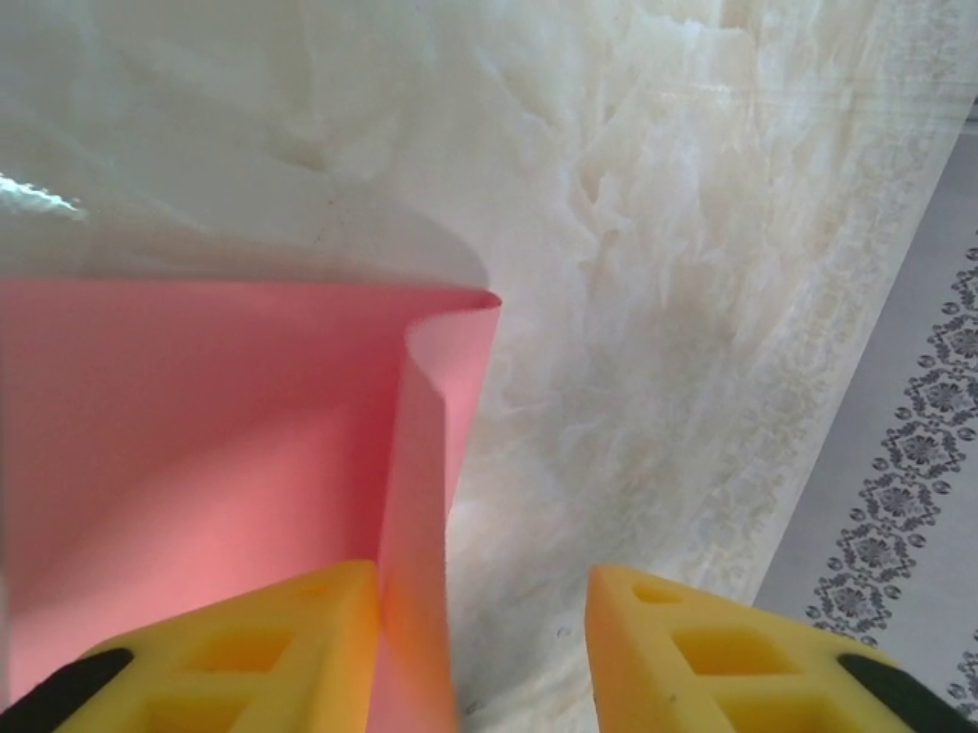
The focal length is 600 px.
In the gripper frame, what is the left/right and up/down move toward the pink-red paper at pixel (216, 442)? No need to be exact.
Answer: To line the gripper up with the pink-red paper at pixel (216, 442), it should move 5 cm to the left and 1 cm up.
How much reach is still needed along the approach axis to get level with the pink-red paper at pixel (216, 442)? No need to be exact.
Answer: The axial distance from the jaws to the pink-red paper at pixel (216, 442) is 2 cm.
